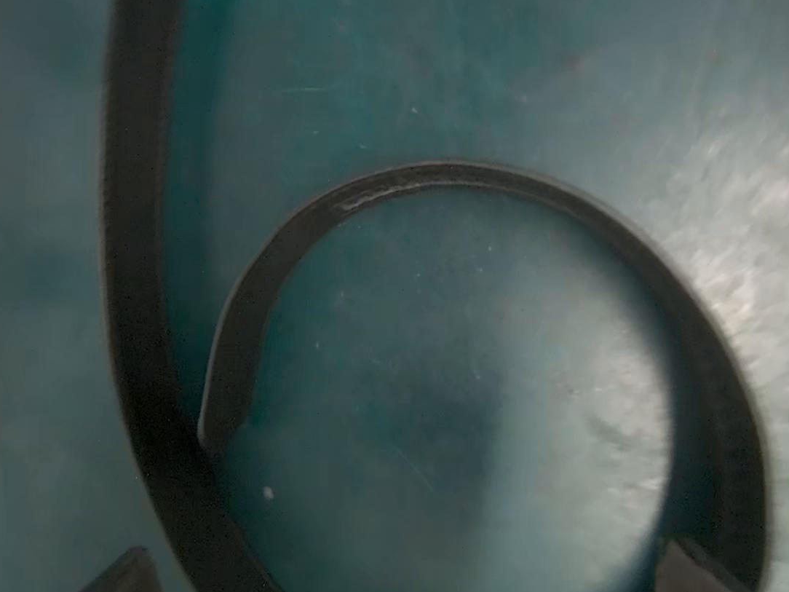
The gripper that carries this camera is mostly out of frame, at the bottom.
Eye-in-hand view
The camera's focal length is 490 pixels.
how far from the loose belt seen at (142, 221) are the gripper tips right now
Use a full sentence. The loose belt seen at (142, 221) sits 15.7 cm from the gripper's fingertips.
